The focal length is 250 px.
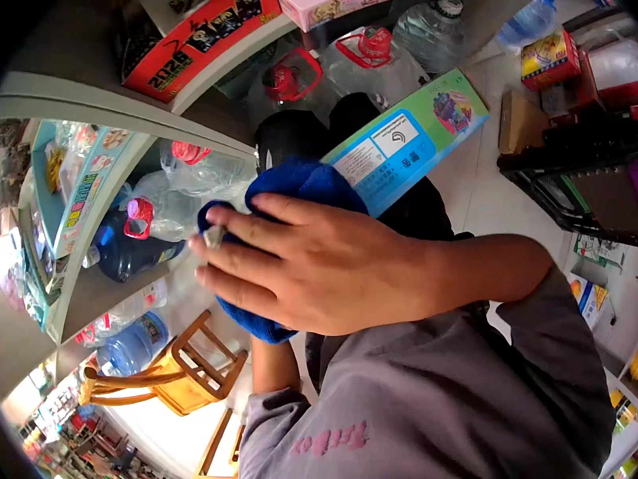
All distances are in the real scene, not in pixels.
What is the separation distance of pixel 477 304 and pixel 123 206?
0.860 metres

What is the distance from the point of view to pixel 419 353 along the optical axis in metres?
0.237

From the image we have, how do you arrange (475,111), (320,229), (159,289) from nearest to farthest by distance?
1. (320,229)
2. (475,111)
3. (159,289)

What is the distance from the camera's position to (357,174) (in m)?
0.199

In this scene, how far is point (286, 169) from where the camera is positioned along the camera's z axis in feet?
0.598

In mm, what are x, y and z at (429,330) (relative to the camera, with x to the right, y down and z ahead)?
(151, 125, 295)

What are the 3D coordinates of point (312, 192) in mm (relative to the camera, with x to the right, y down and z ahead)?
(-5, -34, 176)

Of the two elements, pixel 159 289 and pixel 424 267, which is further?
pixel 159 289

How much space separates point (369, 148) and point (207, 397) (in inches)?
41.28

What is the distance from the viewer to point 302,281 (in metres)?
0.156

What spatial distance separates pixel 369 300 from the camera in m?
0.157

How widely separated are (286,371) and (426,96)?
436 millimetres

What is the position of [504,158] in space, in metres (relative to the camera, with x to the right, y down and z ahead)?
(0.777, -0.356, 0.776)

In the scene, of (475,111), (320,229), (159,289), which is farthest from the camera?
(159,289)

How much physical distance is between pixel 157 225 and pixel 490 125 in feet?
4.317

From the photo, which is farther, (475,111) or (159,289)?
(159,289)

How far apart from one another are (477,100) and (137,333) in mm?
1411

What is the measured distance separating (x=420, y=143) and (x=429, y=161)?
0.019 m

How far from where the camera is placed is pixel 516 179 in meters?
0.765

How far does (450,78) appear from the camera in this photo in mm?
192

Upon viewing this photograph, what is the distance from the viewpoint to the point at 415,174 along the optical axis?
20.3 cm

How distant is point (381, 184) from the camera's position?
20.2 centimetres
